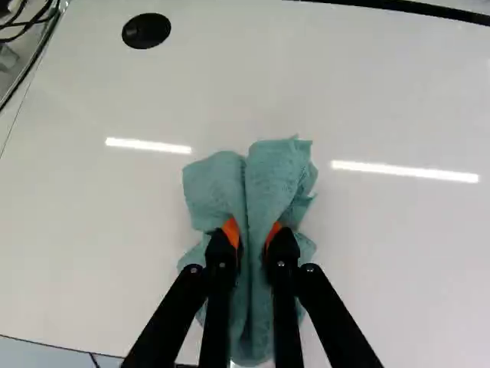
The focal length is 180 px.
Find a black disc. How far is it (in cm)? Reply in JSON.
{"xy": [145, 31], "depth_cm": 31.5}
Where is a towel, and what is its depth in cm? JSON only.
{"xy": [268, 179], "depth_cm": 15.6}
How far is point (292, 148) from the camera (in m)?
0.169
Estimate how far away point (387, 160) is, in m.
0.267
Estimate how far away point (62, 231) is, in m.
0.233
